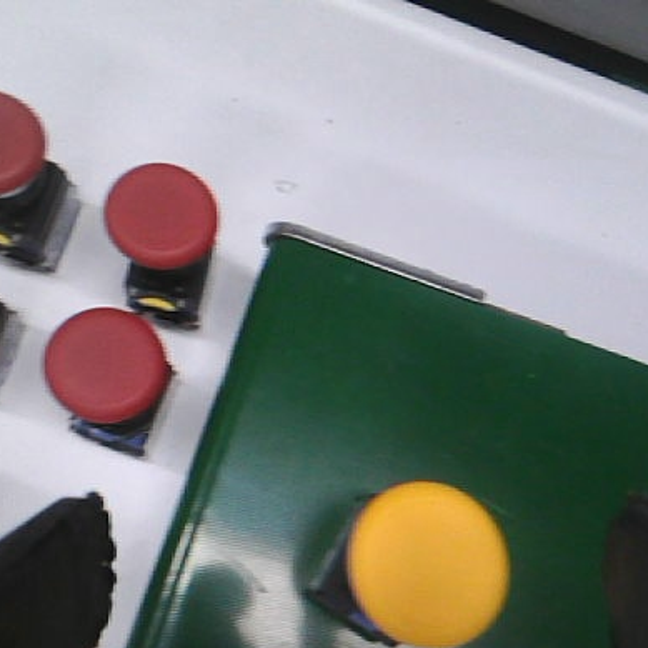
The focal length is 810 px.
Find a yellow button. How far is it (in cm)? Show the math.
Position in the image: (425, 550)
Edges: (428, 482), (428, 647)
Size in the image = 647 − 482 = 165 px
Actual size ≈ 3.8 cm
Distance = focal length × actual size / size in the image = 810 × 3.8 / 165 = 18.7 cm
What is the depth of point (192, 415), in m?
0.33
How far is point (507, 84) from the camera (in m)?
0.40
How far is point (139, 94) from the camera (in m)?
0.36
